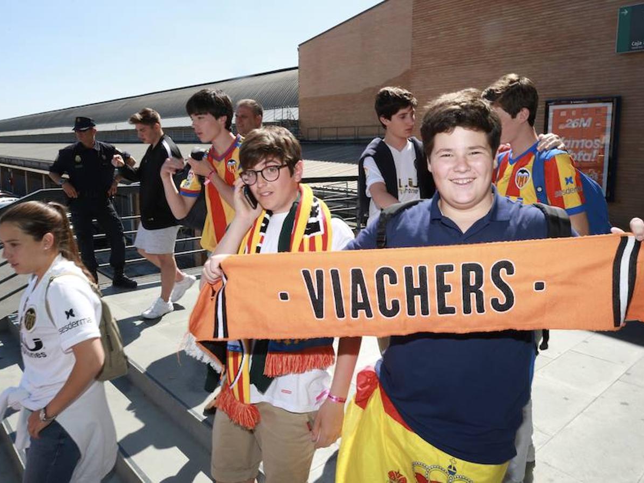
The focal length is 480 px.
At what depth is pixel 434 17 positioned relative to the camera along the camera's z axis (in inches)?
624

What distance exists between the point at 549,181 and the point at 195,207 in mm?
2392

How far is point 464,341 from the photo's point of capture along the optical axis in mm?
1634

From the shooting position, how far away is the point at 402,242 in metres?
1.73

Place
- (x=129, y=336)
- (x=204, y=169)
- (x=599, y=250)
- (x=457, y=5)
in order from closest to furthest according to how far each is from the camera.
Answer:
(x=599, y=250) → (x=204, y=169) → (x=129, y=336) → (x=457, y=5)

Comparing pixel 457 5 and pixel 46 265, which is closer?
pixel 46 265

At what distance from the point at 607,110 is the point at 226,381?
41.6 ft

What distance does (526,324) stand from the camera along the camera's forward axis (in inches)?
64.5

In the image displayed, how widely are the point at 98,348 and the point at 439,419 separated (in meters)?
1.59

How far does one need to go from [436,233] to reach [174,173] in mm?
2273

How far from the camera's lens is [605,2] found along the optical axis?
11.6 metres

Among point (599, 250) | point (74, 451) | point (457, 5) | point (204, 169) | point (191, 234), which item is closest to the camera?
point (599, 250)

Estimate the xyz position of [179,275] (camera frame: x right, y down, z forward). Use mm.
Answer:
(-1620, 382, 5481)

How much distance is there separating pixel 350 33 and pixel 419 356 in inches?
969

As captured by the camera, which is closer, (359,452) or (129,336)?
(359,452)

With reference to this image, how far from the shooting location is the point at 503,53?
14033mm

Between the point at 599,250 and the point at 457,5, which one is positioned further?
the point at 457,5

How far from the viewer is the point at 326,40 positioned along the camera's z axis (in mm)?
25269

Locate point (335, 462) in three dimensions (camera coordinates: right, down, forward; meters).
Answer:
(0.08, 1.35, 2.91)

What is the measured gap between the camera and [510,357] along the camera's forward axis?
1.61 meters

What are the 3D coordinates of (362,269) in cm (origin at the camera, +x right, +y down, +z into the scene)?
(15, 10, 174)

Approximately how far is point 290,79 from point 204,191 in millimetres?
36382

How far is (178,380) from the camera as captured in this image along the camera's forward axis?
154 inches
